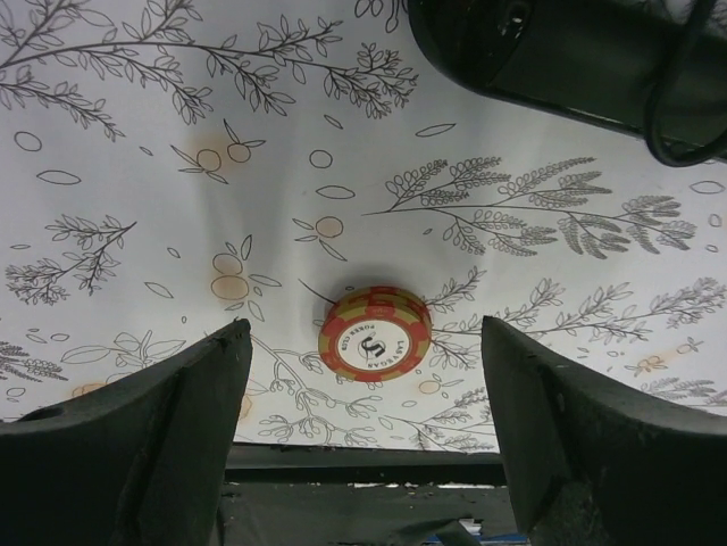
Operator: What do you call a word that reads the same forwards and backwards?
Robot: It is called a palindrome.
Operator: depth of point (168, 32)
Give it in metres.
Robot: 0.106
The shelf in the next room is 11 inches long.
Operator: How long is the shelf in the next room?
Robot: The shelf in the next room is 11 inches long.
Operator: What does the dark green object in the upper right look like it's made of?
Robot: Smooth plastic or painted metal
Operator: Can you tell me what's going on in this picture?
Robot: Two dark gripper fingers reach over a pale surface printed with leafy branches, with a small round red-and-yellow item between them and a dark green object at the upper right.
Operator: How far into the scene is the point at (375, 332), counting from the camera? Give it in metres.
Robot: 0.157
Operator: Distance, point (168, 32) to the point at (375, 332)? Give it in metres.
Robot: 0.106
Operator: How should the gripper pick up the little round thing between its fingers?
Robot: Gently, by its outer edges
